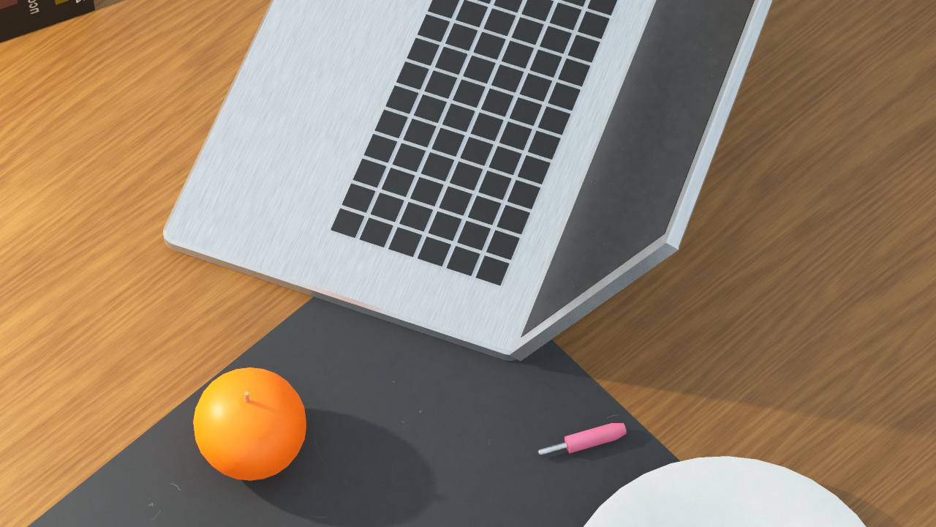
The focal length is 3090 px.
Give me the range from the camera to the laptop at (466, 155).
1.93 metres
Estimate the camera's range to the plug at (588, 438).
1.84 metres
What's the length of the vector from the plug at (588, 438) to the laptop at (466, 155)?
0.21 metres
